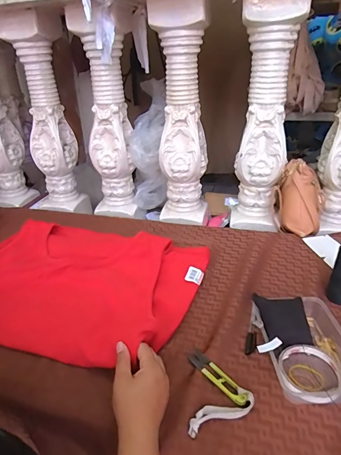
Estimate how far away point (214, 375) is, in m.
0.460
